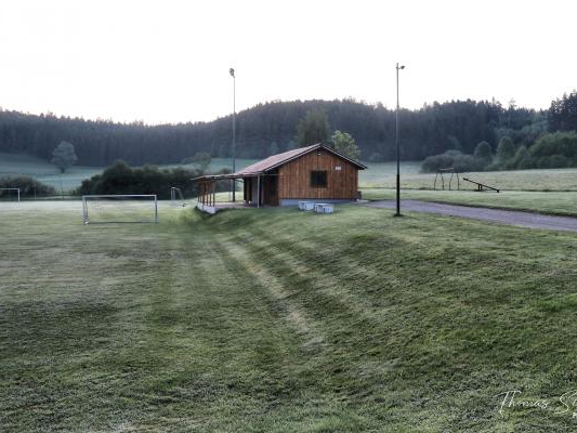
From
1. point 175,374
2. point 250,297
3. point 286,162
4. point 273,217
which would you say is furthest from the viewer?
point 286,162

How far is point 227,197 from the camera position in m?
65.7

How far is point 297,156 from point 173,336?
30.5 m

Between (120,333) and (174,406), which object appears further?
(120,333)

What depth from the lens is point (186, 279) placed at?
17170 mm

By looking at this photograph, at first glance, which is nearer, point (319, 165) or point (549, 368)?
point (549, 368)

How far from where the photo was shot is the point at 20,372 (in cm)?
939

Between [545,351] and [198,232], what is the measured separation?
85.6ft

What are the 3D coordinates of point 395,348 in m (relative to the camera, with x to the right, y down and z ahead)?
(1.91, 2.35, 9.69)

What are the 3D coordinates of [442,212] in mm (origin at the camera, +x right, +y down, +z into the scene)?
(7263, -179, 25639)

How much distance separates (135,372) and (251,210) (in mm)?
28598

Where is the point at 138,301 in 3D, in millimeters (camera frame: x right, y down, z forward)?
(-3923, 2216, 14223)

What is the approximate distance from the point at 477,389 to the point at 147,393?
498cm

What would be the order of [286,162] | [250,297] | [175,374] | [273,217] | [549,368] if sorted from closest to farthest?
[549,368] → [175,374] → [250,297] → [273,217] → [286,162]

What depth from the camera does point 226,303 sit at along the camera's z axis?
14.2 meters

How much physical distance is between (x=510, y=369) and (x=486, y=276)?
4256mm

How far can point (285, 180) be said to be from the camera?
4125cm

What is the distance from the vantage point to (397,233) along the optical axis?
18935 mm

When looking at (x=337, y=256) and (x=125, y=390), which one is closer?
(x=125, y=390)

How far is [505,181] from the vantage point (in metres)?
65.3

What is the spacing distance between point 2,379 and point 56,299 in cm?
546

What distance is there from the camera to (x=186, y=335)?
451 inches

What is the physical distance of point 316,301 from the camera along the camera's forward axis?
1371 cm
